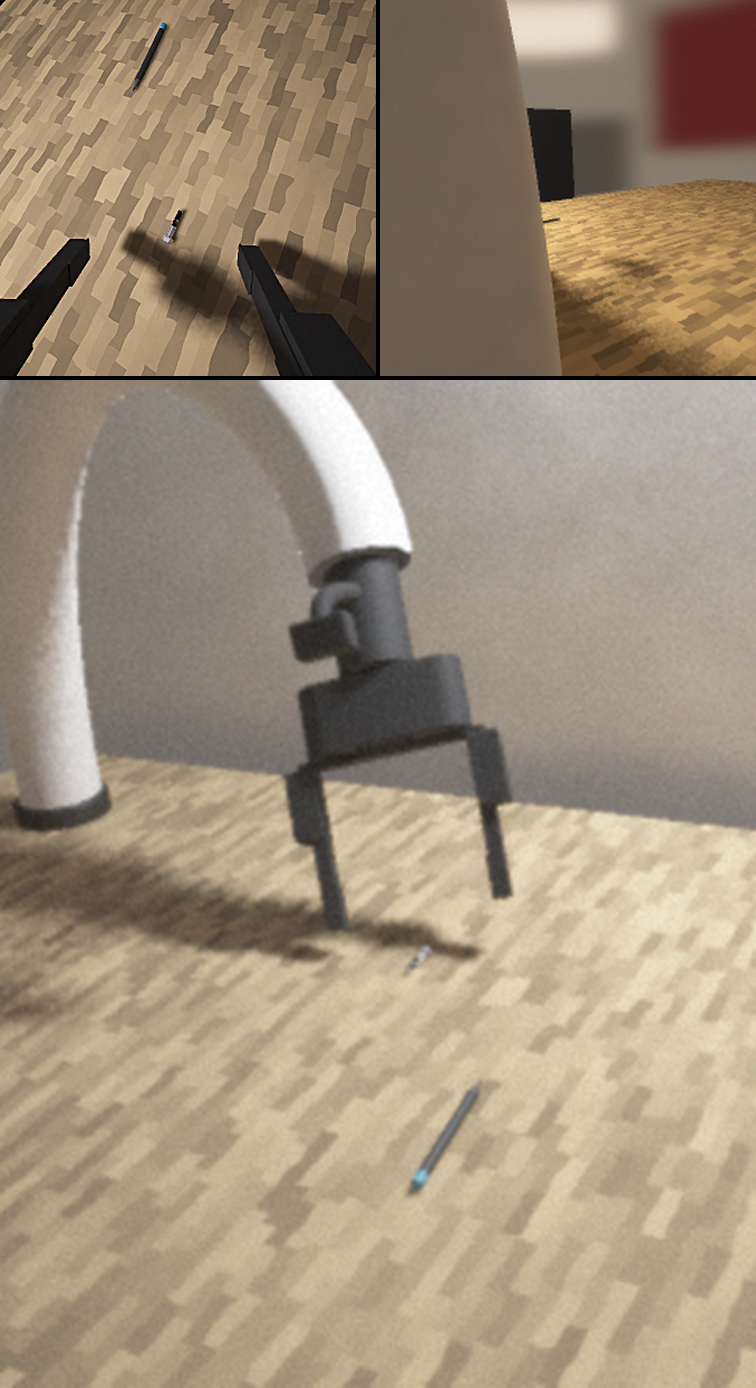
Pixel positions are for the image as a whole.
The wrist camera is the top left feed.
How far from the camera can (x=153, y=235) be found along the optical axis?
210 millimetres

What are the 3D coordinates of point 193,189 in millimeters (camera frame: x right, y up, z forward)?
(4, 0, 216)

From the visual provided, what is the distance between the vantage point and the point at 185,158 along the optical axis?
0.224 m

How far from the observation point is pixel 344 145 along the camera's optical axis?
8.23 inches

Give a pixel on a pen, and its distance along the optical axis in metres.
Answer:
[150, 55], 0.254 metres

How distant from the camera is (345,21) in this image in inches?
9.44

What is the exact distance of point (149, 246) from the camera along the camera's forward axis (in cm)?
20.8

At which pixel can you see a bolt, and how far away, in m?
(172, 228), 0.203 m

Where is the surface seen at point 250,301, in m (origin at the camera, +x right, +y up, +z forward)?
(0.043, -0.080, 0.189)

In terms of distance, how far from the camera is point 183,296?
196 millimetres

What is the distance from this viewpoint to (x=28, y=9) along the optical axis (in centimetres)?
31.4

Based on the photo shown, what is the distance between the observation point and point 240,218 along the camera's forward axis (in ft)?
0.671
